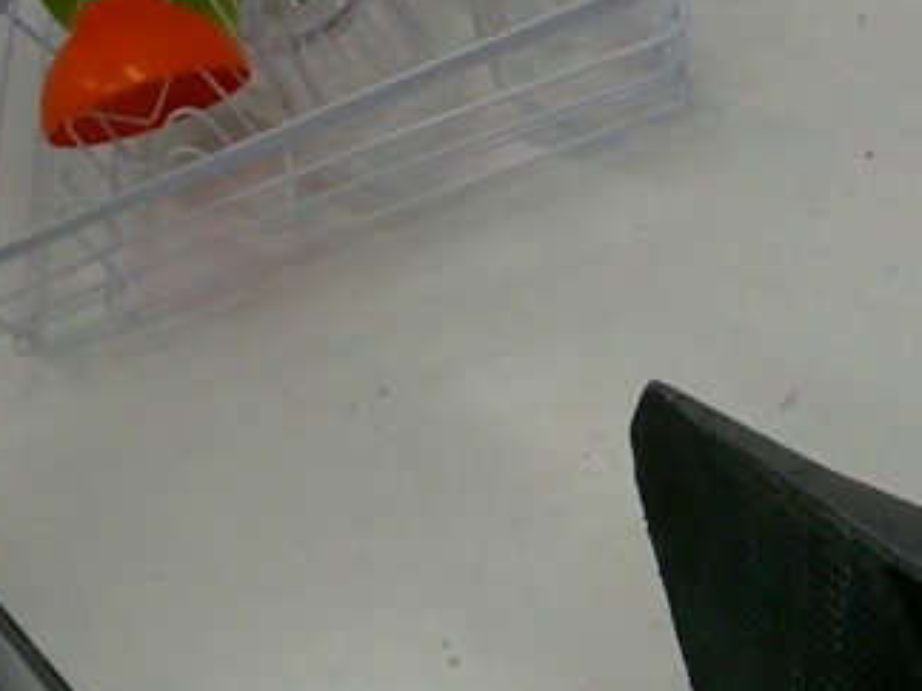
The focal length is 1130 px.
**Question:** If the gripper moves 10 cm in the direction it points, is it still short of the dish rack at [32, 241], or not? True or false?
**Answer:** True.

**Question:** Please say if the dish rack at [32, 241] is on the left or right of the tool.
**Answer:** left

